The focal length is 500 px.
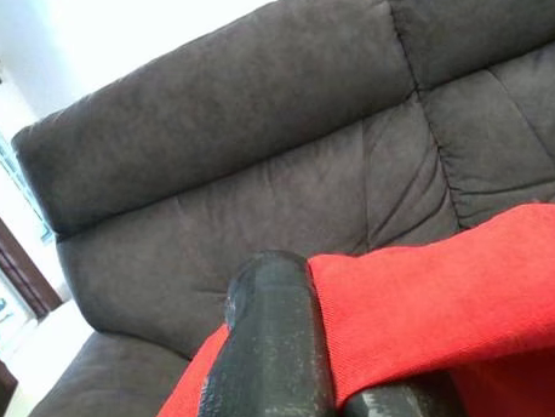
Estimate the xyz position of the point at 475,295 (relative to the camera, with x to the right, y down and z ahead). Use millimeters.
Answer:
(27, 12, 66)

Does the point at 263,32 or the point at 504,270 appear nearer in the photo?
the point at 504,270

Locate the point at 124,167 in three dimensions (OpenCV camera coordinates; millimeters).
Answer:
(-242, -63, 781)

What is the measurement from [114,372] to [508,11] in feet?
2.500

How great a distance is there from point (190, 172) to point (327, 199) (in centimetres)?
21.8

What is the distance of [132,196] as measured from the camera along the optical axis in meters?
0.803

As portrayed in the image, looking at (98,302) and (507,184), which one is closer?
(507,184)

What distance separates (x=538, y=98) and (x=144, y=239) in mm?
620

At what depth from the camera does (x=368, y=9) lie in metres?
0.707

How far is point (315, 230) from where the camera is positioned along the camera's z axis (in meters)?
0.748

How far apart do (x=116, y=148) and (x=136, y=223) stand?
0.126 metres

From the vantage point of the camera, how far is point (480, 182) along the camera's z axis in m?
0.713

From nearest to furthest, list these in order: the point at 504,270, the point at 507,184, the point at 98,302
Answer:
the point at 504,270, the point at 507,184, the point at 98,302

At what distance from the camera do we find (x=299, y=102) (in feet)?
2.393

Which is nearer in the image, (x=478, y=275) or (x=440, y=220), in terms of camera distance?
(x=478, y=275)

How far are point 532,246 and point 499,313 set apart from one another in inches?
0.63

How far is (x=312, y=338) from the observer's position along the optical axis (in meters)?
0.061

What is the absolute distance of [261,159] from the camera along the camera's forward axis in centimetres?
77.2

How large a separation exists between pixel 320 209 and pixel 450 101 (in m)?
0.244

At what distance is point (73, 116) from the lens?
790mm

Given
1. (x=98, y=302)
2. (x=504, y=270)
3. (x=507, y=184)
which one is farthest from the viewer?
(x=98, y=302)

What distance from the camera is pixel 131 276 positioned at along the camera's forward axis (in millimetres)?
802

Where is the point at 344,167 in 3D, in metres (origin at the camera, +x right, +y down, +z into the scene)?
(0.101, -0.061, 0.748)
